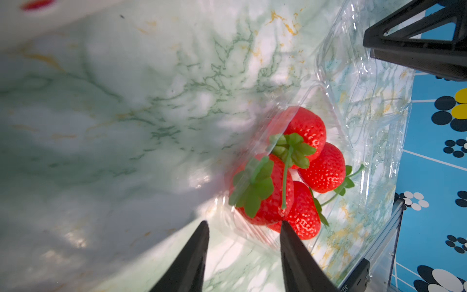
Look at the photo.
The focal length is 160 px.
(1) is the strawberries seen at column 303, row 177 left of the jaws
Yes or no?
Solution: no
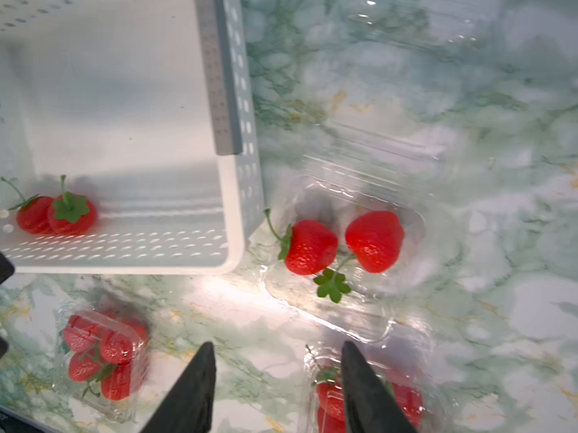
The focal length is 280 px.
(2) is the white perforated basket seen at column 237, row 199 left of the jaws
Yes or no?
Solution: yes
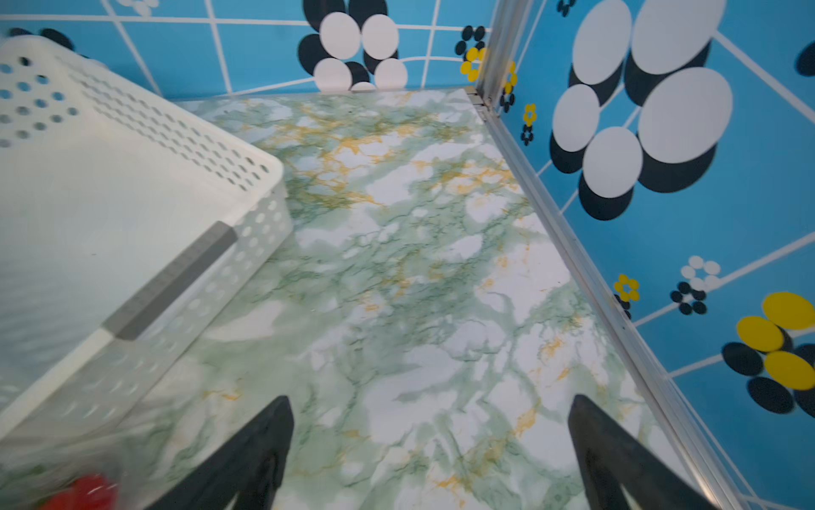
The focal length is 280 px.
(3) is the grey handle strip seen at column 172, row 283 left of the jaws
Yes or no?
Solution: yes
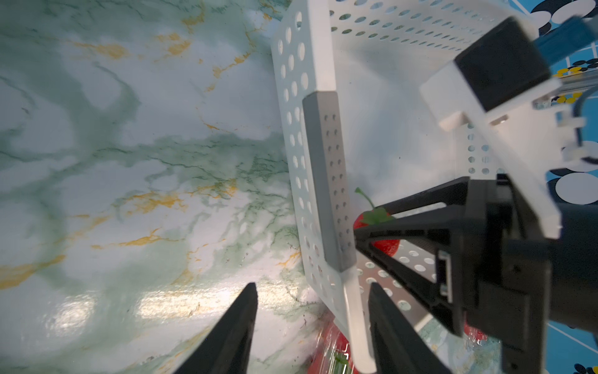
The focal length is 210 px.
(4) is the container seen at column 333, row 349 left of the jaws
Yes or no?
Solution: no
